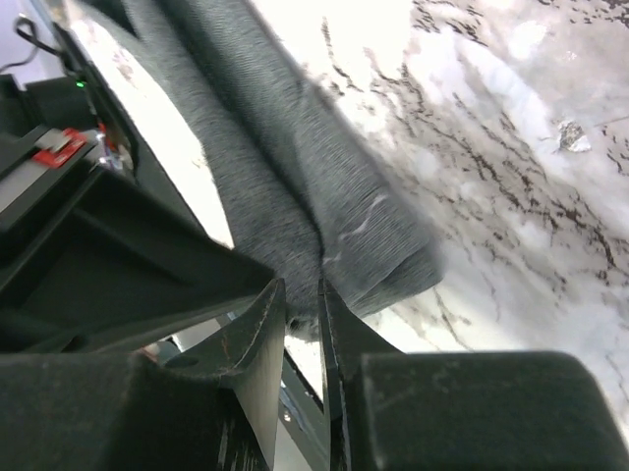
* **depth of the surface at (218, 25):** 176 millimeters
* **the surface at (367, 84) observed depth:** 139 millimeters
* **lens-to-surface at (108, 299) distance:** 127 millimeters
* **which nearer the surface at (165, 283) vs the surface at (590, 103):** the surface at (590, 103)
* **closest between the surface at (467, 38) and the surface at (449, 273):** the surface at (467, 38)
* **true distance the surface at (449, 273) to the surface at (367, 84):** 77 millimeters
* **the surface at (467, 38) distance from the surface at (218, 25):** 120 millimeters
